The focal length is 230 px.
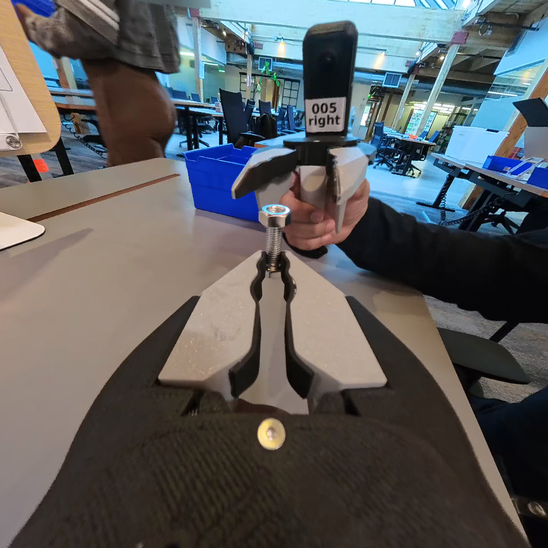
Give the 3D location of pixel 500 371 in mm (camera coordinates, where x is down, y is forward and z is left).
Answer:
(182, 430, -424)

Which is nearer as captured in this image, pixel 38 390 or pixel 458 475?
pixel 458 475

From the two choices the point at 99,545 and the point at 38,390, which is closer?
the point at 99,545

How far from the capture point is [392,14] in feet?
16.085

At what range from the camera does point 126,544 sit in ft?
0.120

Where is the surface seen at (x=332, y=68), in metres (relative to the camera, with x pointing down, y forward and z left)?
(-0.178, 0.199, -0.051)

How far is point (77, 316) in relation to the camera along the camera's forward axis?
221 mm

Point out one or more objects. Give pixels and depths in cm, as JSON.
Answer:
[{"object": "bolt", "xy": [273, 243], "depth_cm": 12.9}, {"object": "blue bin", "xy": [219, 181], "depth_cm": 41.7}, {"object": "hex nut", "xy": [274, 215], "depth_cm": 12.3}]

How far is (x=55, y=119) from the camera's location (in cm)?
29.9

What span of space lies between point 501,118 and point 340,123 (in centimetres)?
626.0

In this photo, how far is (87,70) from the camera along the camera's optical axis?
824 mm

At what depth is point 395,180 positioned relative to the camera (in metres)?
4.927

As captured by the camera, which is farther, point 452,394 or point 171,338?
point 452,394

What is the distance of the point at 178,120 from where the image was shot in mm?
4316

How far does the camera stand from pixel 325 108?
0.734 ft

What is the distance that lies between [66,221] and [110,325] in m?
0.266

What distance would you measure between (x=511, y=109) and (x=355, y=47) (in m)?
6.295

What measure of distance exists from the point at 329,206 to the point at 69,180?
599 mm
